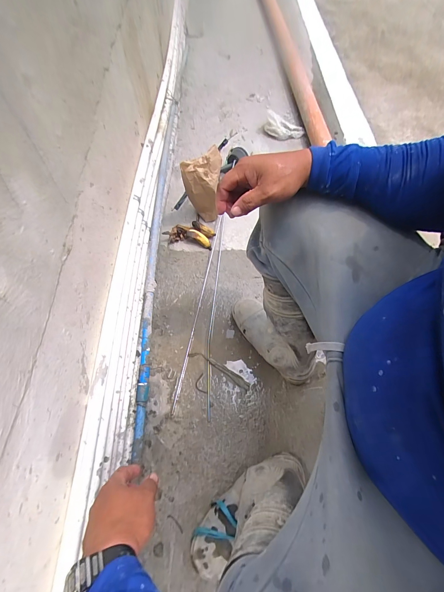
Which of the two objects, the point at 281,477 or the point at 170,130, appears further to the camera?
the point at 170,130

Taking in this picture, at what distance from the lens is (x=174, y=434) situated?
675 mm

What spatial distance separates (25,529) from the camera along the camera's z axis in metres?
0.32

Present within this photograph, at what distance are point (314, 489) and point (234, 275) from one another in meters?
0.65

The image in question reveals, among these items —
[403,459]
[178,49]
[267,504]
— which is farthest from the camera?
[178,49]

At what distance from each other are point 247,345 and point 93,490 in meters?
0.48

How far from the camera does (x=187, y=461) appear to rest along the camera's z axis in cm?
65.0

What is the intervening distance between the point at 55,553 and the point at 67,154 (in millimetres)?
569

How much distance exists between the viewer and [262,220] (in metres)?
0.47

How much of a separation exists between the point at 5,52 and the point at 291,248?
41.3 centimetres

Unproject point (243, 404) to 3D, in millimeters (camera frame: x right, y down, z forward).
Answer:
(57, 291, 709)

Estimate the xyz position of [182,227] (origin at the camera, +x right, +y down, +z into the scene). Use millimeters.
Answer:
(-139, -240, 928)

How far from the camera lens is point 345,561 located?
24.1cm

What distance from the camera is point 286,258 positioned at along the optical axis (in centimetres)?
45.0

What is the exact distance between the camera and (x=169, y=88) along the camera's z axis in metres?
0.99

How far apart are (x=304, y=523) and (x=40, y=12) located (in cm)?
67.3

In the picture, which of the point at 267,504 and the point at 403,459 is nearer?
the point at 403,459

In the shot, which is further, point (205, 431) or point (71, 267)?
point (205, 431)

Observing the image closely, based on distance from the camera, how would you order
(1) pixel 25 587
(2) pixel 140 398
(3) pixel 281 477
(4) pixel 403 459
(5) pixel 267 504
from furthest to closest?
(2) pixel 140 398 > (3) pixel 281 477 > (5) pixel 267 504 > (1) pixel 25 587 > (4) pixel 403 459

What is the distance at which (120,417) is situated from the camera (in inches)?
21.81

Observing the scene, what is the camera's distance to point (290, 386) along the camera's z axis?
73.4cm

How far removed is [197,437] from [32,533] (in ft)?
1.28

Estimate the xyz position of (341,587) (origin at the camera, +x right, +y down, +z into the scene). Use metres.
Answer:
(0.103, 0.253, 0.229)
